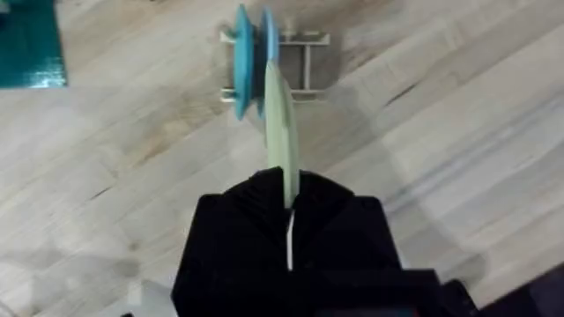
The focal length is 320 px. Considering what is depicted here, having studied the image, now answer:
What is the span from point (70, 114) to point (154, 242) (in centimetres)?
19.3

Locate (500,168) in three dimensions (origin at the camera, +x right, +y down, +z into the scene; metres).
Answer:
(0.288, 0.020, 0.432)

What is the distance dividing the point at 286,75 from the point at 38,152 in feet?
1.07

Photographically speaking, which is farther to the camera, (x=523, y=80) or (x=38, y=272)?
(x=38, y=272)

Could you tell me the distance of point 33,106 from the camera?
39.2 centimetres

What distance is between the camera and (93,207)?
1.383 ft

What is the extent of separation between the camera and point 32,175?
40.9 cm

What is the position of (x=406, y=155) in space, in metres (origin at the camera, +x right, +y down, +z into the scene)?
(0.159, 0.002, 0.424)

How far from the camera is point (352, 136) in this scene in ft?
1.36

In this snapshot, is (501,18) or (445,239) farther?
(445,239)

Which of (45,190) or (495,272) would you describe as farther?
(495,272)

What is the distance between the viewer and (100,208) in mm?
422

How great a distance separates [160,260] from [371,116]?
0.34 meters

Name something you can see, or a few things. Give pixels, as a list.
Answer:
- cream plate (281, 132)

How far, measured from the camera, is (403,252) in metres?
0.45

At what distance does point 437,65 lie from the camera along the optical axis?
0.40 m

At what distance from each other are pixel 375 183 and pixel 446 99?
139 millimetres

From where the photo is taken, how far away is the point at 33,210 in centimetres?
41.9
